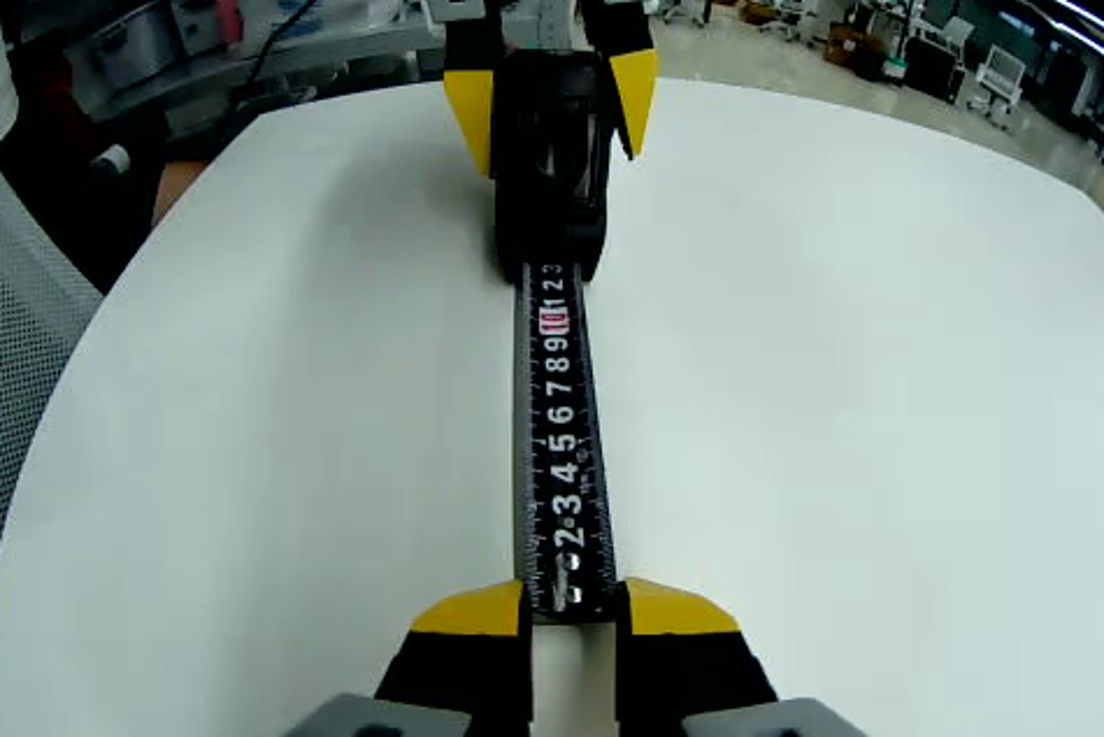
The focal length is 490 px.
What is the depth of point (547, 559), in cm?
12.3
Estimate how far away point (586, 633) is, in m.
0.120
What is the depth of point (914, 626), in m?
0.117
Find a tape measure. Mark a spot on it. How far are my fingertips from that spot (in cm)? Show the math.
Where the fingertips would meet: at (599, 577), depth ≈ 12.5 cm
Tape measure: at (565, 540), depth ≈ 12.7 cm
Ahead = object depth − fingertip depth = 12.7 − 12.5 = 0.2 cm
Right of the fingertips ≈ -0.9 cm
Down from the fingertips ≈ -1.1 cm
Distance = √(ahead² + right² + down²) = √(0.2² + (-0.9)² + (-1.1)²) = 1.4 cm
